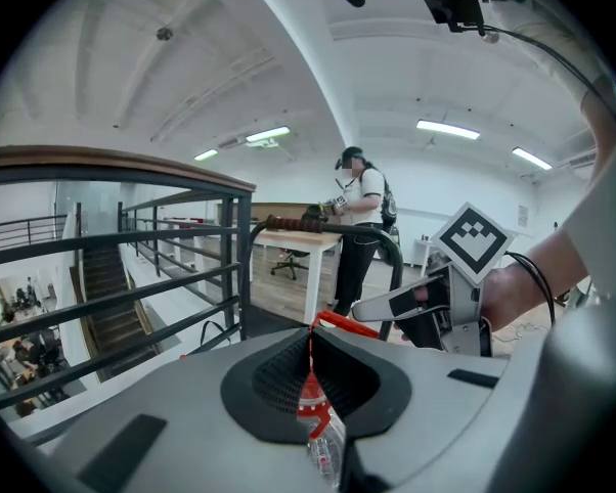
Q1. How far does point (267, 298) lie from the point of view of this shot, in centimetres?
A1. 163 cm

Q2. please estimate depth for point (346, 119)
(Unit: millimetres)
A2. 2104 mm

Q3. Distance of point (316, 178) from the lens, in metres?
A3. 4.42 m

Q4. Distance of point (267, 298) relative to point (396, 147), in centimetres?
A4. 452 cm

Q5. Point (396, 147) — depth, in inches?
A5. 133 in

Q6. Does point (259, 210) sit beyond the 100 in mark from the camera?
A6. yes

